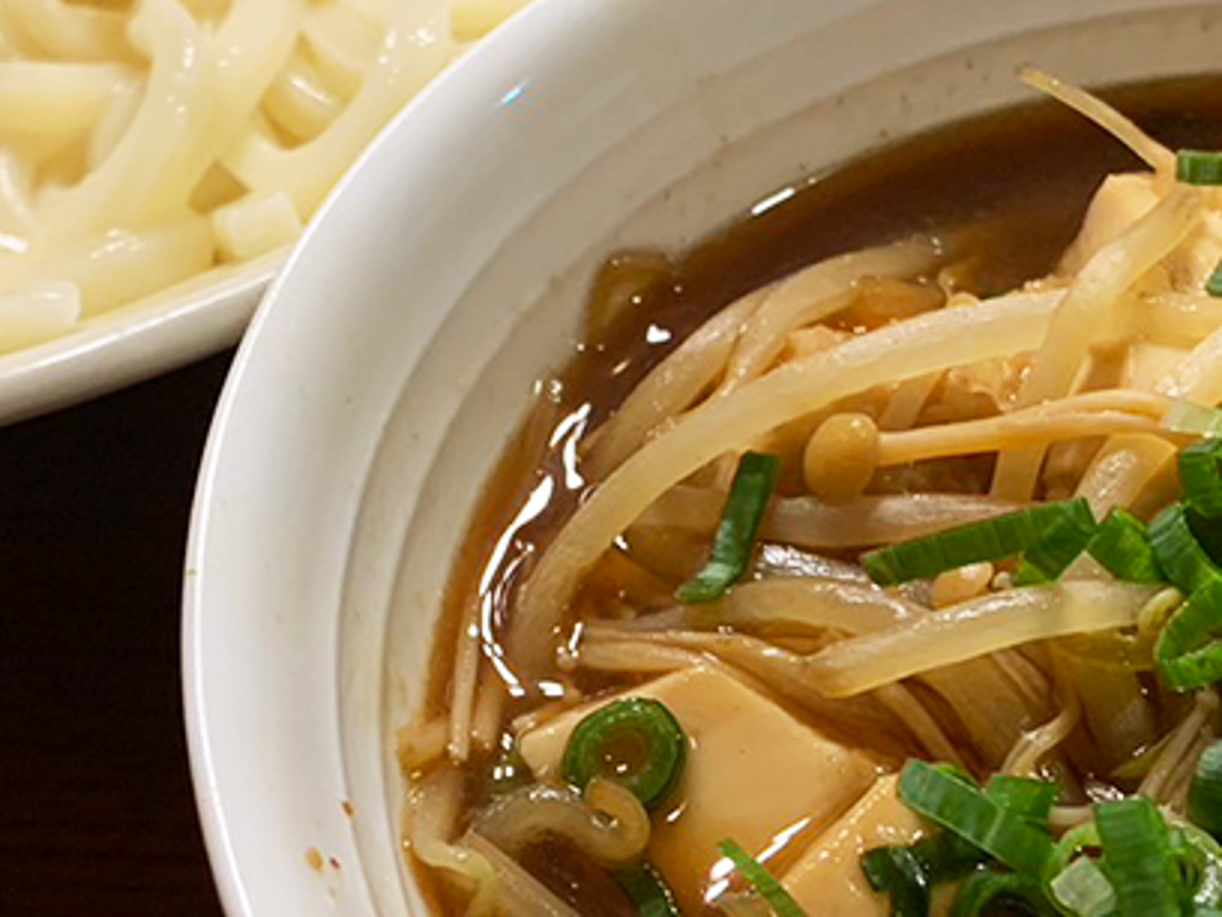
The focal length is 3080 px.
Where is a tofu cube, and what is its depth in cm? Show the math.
Position in the image: (729, 774)
Opposite edges: (525, 735), (855, 798)
Apparent size = sqrt((855 - 525)**2 + (798 - 735)**2) = 336 px
Actual size ~ 2.5 cm
Depth = focal length * actual size / apparent size = 3080 * 2.5 / 336 = 22.9 cm
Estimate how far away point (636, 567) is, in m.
0.245
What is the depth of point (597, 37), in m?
0.241
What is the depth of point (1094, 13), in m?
0.261
